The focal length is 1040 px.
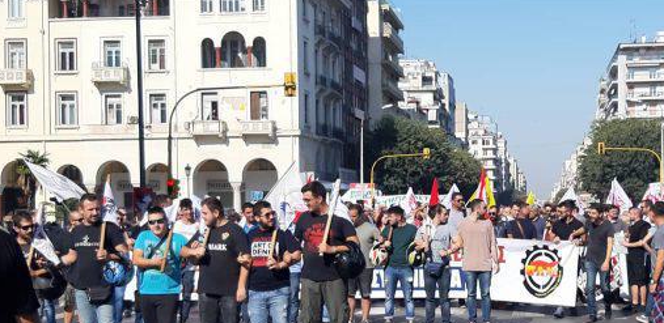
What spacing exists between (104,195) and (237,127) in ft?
123

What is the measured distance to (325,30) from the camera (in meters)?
65.9

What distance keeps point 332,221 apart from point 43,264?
9.86 feet

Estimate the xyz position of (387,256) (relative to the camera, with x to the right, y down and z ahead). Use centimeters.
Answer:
(80, 139, 1499)

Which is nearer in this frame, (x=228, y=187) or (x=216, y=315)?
(x=216, y=315)

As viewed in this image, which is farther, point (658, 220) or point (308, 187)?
point (658, 220)

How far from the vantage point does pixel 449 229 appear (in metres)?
16.8

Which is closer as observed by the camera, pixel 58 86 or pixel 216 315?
pixel 216 315

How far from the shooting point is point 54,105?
6015 centimetres

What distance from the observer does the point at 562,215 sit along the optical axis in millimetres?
18390

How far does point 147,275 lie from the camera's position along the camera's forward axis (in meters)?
10.9

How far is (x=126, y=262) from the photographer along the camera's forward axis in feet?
37.5

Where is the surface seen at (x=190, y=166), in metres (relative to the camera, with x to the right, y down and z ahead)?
(-7.95, 0.33, 59.64)

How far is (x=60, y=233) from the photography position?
14.0m

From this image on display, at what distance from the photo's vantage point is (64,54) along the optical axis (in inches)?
2363

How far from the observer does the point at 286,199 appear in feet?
56.5

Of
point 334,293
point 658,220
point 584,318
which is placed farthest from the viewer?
point 584,318

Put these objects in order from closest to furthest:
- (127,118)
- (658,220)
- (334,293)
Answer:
(334,293), (658,220), (127,118)

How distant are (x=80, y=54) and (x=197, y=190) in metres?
10.0

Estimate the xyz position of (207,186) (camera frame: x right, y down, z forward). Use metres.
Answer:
(-7.29, 1.49, 62.01)

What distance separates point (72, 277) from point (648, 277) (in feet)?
31.8

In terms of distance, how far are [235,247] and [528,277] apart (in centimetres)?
873

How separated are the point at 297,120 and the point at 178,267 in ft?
161
